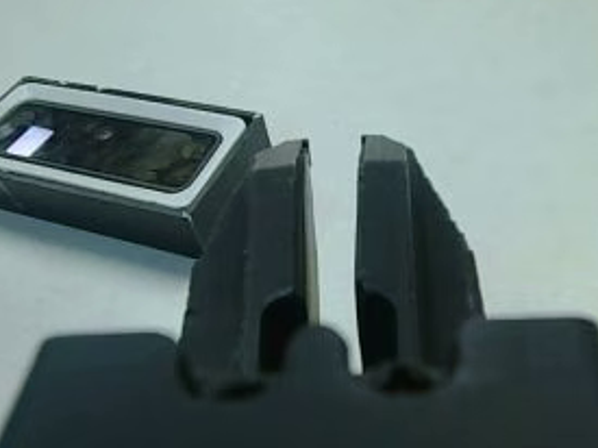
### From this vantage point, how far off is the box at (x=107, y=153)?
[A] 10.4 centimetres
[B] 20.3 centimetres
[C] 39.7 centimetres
B

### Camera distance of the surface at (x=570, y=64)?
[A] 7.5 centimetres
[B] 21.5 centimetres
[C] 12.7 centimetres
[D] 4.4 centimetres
B

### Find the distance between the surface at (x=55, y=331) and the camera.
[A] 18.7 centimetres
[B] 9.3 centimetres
A

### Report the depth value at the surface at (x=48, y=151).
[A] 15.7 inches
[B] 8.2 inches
B

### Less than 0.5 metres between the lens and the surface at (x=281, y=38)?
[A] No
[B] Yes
B

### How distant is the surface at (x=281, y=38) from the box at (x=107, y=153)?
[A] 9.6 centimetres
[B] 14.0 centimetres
A

